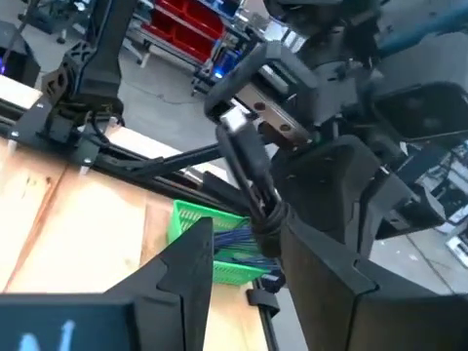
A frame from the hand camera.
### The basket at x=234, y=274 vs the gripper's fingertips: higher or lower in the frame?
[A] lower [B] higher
[A] lower

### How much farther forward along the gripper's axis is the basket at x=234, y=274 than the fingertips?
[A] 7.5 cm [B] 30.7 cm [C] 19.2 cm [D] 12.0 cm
[B] 30.7 cm

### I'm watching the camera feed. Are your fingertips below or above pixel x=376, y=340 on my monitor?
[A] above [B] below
[A] above

